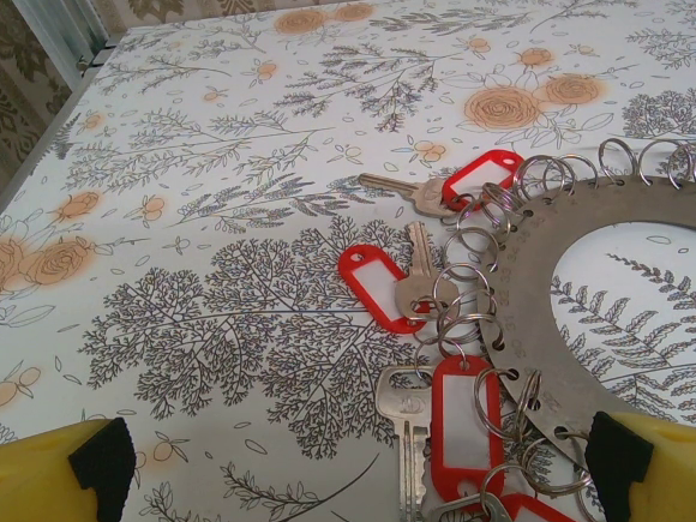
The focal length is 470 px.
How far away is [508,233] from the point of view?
7.88 inches

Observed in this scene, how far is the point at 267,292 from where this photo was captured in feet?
0.652

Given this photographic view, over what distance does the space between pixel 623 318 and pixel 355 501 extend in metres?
0.115

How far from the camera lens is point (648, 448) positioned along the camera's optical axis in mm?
75

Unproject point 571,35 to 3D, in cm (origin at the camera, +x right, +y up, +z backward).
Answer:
(14.1, 14.2, -29.3)

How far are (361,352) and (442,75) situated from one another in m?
0.190

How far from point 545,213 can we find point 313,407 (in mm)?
128

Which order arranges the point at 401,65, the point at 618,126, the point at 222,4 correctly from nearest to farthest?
1. the point at 618,126
2. the point at 401,65
3. the point at 222,4

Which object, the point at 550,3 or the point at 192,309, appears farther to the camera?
the point at 550,3

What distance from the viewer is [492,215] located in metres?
0.209

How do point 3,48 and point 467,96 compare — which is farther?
point 3,48

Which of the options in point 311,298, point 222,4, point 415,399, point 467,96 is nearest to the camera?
point 415,399

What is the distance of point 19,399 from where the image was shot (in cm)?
18.2

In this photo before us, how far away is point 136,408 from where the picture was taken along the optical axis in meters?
0.173

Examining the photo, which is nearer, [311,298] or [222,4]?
[311,298]

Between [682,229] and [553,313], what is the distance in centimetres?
7.0

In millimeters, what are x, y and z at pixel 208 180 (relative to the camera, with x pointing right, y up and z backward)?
(-75, 43, -250)

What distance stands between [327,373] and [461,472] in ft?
0.186

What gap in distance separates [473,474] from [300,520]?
5.5cm

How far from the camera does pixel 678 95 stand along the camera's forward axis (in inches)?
9.60

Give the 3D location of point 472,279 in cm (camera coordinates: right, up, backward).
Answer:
(5.0, -0.7, -18.9)

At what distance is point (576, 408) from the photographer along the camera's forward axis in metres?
0.152

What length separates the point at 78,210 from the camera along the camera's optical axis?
249 mm
